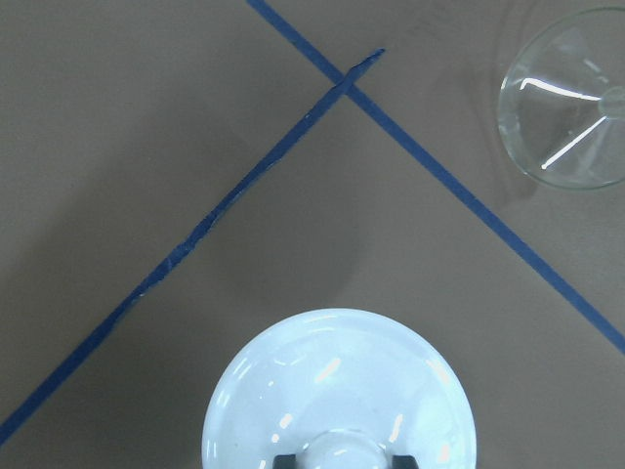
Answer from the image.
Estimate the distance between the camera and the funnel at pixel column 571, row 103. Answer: 34.4 cm
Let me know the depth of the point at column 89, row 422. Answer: 31.0 cm
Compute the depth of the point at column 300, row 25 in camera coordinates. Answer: 33.6 cm
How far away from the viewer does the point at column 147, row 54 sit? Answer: 32.9 cm
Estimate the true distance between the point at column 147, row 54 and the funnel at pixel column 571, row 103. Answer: 31.8 cm
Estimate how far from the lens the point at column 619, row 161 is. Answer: 34.2 cm
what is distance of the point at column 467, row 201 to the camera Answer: 33.2 cm
